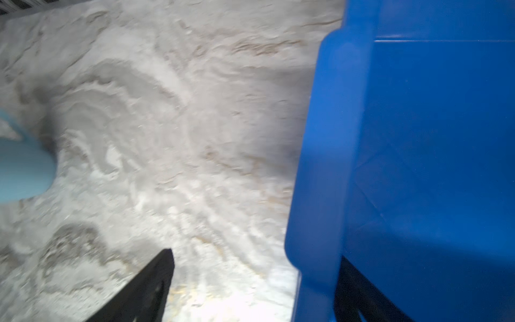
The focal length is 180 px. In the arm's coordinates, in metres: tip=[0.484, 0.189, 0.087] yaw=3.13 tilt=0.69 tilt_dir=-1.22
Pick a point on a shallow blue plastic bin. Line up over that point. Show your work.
Shallow blue plastic bin: pixel (403, 202)
Going straight down, the gripper lands at: (269, 229)
Gap right in the picture ≈ 0.102 m
Gap up in the picture ≈ 0.024 m
Picture right, in the arm's axes = (cos(yaw), sin(yaw)) = (cos(3.13), sin(3.13)) = (-1.000, 0.012)
Picture up, in the arm's axes = (-sin(yaw), cos(yaw)) = (-0.012, -1.000)
Move = gap right × picture right + gap up × picture up = 0.102 × (-1.000, 0.012) + 0.024 × (-0.012, -1.000) = (-0.102, -0.023) m
Goal = tip + move = (0.484, 0.189) + (-0.102, -0.023) = (0.382, 0.166) m
Distance to move = √((-0.102)² + (-0.023)²) = 0.105 m
Lined up before moving (within 0.02 m)? 0.105 ≥ 0.02, so no
